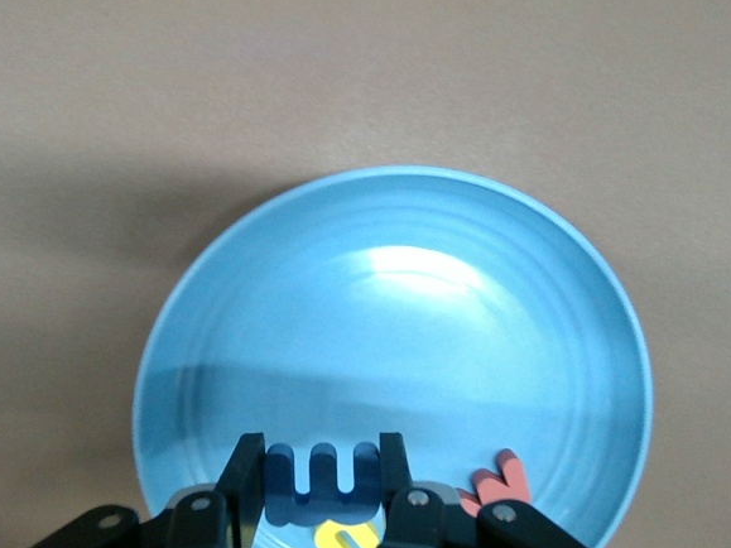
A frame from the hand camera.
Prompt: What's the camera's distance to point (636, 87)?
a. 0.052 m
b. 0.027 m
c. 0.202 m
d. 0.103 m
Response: c

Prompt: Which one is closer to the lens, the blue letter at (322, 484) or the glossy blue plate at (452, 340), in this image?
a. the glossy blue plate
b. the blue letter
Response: b

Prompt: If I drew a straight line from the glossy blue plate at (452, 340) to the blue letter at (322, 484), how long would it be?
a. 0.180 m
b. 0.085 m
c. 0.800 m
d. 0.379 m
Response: b

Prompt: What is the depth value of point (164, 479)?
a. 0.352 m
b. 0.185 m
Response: b

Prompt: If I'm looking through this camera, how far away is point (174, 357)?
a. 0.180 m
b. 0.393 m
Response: a

